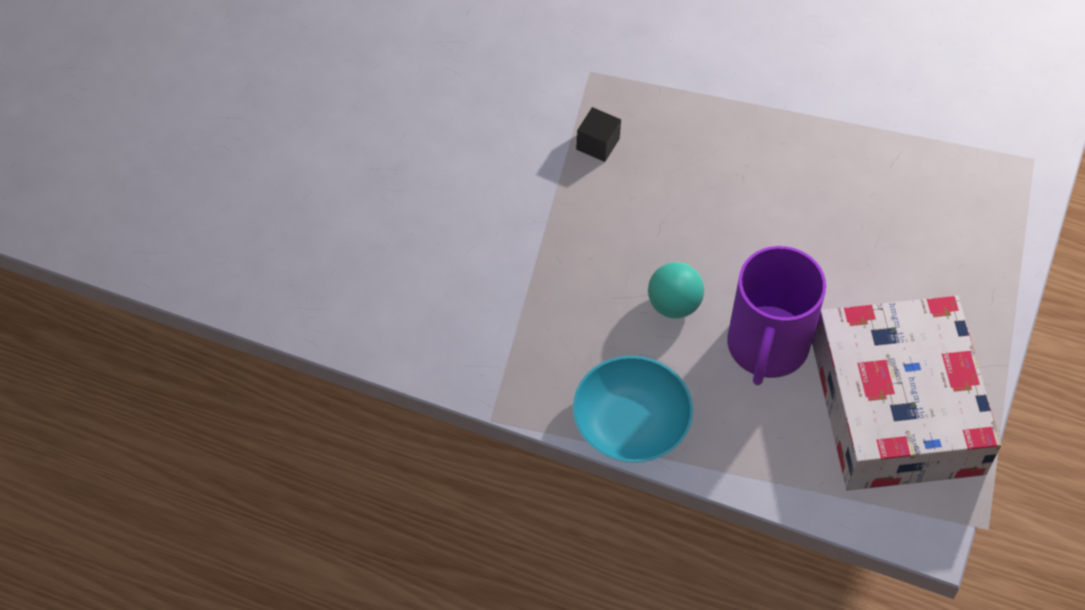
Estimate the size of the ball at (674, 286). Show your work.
Physical size ≈ 5.5 cm
Opposite edges: (663, 265), (688, 314)
Size in pixels = √((688 − 663)² + (314 − 265)²) = 55 px
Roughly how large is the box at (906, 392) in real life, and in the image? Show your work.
Physical size ≈ 17.7 cm
Opposite edges: (885, 303), (927, 482)
Size in pixels = √((927 − 885)² + (482 − 303)²) = 184 px
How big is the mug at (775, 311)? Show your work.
Physical size ≈ 13.5 cm
Opposite edges: (762, 381), (789, 246)
Size in pixels = √((789 − 762)² + (381 − 246)²) = 138 px
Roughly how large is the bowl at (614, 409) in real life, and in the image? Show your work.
Physical size ≈ 11.6 cm
Opposite edges: (573, 409), (692, 409)
Size in pixels = 692 − 573 = 119 px
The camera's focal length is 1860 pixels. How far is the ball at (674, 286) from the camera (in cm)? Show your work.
Distance = focal length × physical size / size in pixels = 1860 × 5.5 / 55 = 186.0 cm
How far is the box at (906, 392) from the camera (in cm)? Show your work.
Distance = focal length × physical size / size in pixels = 1860 × 17.7 / 184 = 178.9 cm
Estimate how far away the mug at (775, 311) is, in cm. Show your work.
Distance = focal length × physical size / size in pixels = 1860 × 13.5 / 138 = 182.0 cm
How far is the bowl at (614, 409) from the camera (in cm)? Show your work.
Distance = focal length × physical size / size in pixels = 1860 × 11.6 / 119 = 181.3 cm
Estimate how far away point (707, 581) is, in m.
2.533
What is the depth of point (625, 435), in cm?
180.7
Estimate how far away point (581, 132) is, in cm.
195.7
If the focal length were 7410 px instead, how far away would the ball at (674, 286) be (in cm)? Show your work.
Distance = focal length × physical size / size in pixels = 7410 × 5.5 / 55 = 741.0 cm
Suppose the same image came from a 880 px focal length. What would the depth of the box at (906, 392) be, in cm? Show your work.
Distance = focal length × physical size / size in pixels = 880 × 17.7 / 184 = 84.7 cm
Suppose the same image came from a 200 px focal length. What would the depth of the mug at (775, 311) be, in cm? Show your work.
Distance = focal length × physical size / size in pixels = 200 × 13.5 / 138 = 19.6 cm
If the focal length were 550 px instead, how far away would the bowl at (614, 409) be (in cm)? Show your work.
Distance = focal length × physical size / size in pixels = 550 × 11.6 / 119 = 53.6 cm
